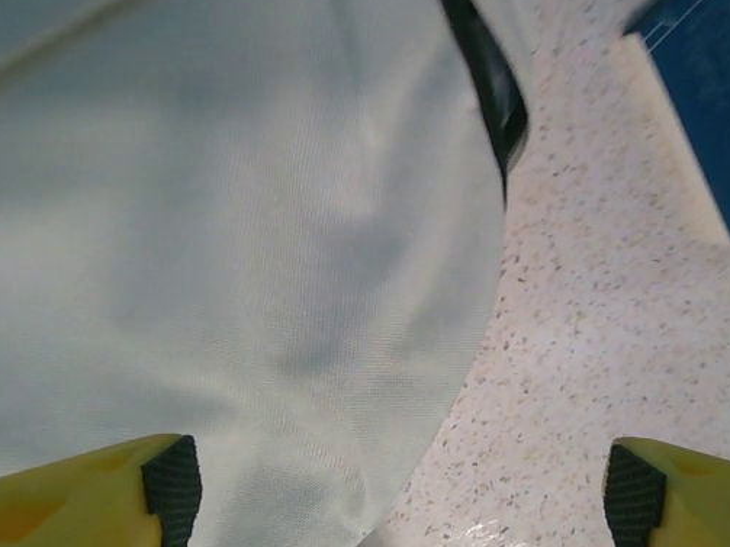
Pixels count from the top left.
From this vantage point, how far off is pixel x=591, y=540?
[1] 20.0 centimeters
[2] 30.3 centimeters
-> [2]
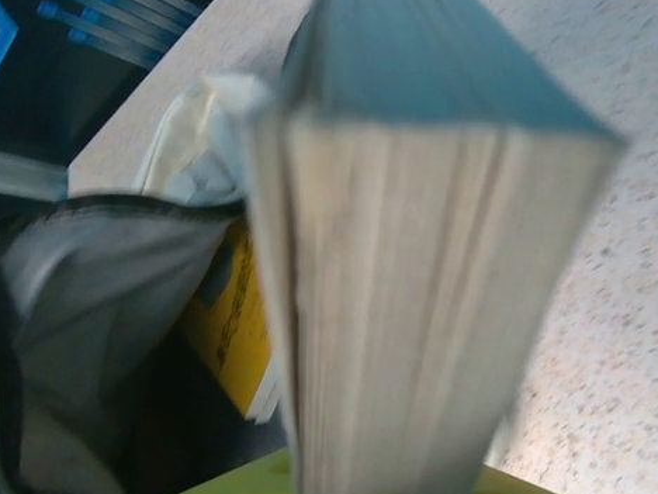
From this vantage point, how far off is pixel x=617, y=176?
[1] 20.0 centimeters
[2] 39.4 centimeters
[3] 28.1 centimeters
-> [3]
